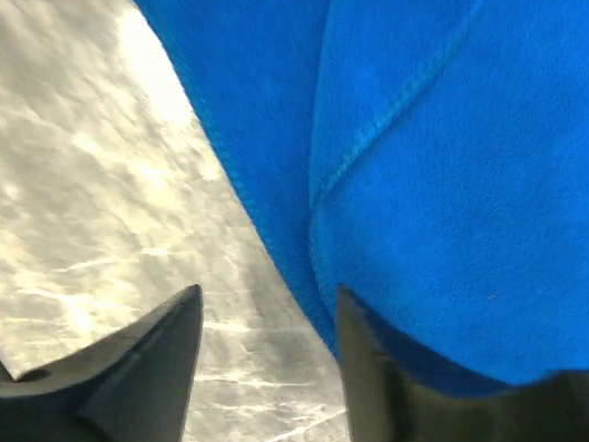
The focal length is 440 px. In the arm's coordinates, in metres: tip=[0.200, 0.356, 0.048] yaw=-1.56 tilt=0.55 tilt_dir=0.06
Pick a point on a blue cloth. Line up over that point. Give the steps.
Blue cloth: at (421, 136)
Spot straight below the gripper: (273, 260)
Gap right in the picture ≈ 0.056 m
Gap up in the picture ≈ 0.051 m
Picture right, in the arm's axes = (cos(yaw), sin(yaw)) = (cos(-1.56), sin(-1.56)) = (0.011, -1.000)
Picture up, in the arm's axes = (-sin(yaw), cos(yaw)) = (1.000, 0.011)
Move = gap right × picture right + gap up × picture up = 0.056 × (0.011, -1.000) + 0.051 × (1.000, 0.011) = (0.052, -0.055) m
Goal = tip + move = (0.200, 0.356) + (0.052, -0.055) = (0.252, 0.301) m
Distance to move = √(0.052² + (-0.055)²) = 0.076 m
Lined up to begin with (within 0.02 m)? 0.076 ≥ 0.02, so no
